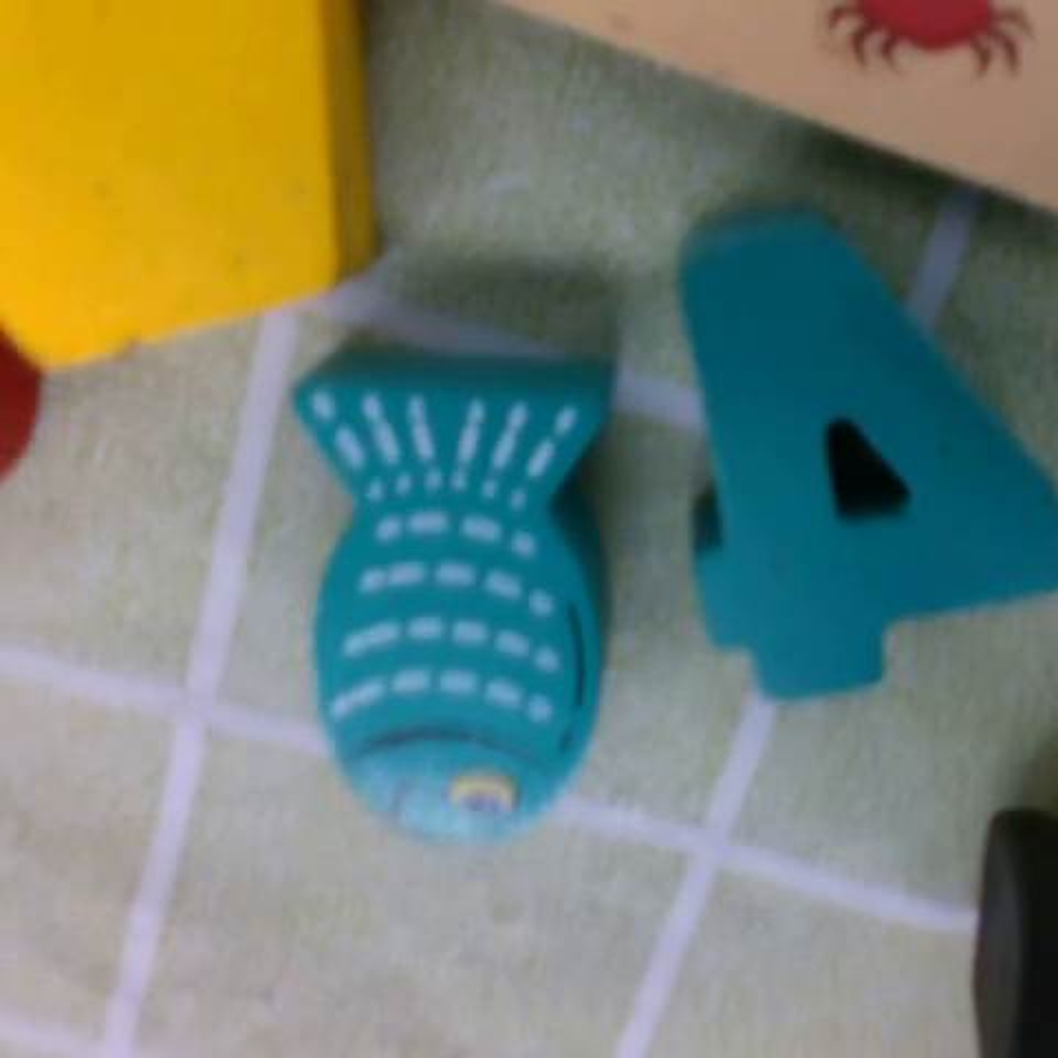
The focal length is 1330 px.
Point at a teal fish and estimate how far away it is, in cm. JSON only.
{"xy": [455, 596], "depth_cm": 11.7}
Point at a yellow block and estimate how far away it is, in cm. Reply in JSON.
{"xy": [166, 157], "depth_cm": 10.2}
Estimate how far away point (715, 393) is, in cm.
11.0
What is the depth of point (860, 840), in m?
0.141
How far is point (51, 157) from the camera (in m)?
0.102
